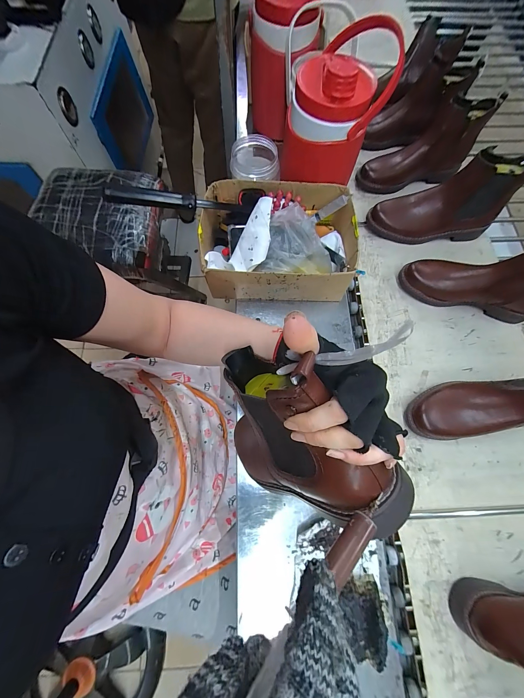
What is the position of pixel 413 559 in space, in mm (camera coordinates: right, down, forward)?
(247, 344, 431)

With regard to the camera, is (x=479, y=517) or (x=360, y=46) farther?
(x=360, y=46)

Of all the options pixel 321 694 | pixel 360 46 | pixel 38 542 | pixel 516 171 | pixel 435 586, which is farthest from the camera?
pixel 360 46

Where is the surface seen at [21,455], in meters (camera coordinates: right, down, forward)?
(-0.150, 0.066, 0.165)

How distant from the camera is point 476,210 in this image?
0.548 meters

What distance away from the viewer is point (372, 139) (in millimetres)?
678

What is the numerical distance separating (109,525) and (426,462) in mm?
498

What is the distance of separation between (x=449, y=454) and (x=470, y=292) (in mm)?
315

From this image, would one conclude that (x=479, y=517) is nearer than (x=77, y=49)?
Yes

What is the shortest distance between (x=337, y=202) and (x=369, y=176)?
22.9 cm

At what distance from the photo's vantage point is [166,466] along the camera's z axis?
0.333 metres

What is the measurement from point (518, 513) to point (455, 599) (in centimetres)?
18.8

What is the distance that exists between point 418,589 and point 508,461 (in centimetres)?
27.4

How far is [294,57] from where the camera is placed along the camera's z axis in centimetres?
51.9

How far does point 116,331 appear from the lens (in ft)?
0.832

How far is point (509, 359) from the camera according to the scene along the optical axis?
1.754ft

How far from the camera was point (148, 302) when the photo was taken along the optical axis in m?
0.300

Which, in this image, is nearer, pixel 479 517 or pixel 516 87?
pixel 479 517

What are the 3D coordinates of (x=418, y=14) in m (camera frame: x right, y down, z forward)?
(0.544, -1.164, 0.921)

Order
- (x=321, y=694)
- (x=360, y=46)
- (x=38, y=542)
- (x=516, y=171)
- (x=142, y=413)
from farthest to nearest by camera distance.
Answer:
(x=360, y=46)
(x=516, y=171)
(x=142, y=413)
(x=38, y=542)
(x=321, y=694)

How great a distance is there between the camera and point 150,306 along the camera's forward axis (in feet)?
0.982

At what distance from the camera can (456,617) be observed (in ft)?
1.306

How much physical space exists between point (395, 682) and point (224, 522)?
1.013ft
